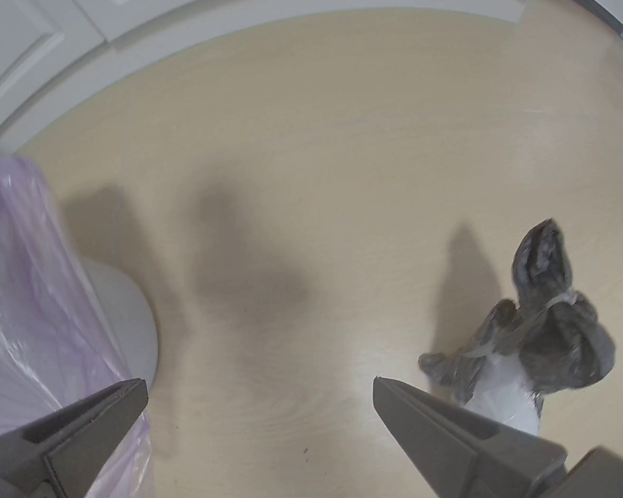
Between the point at column 193, row 74 and the point at column 337, row 195, the one that comes first in depth is the point at column 337, row 195.
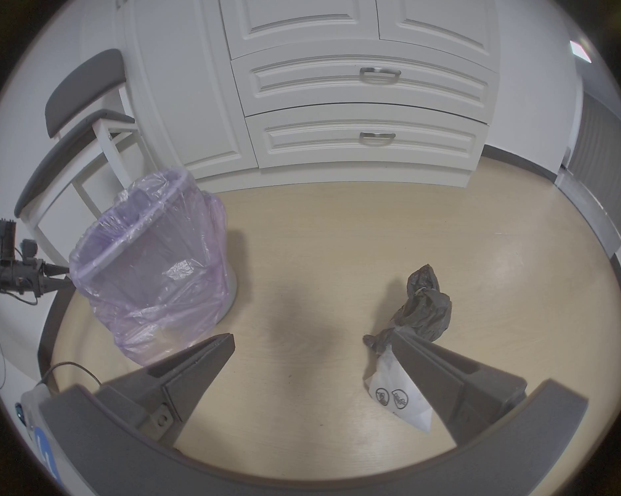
Between the point at column 232, row 289 and the point at column 354, row 252, the one that comes first in depth is the point at column 232, row 289.
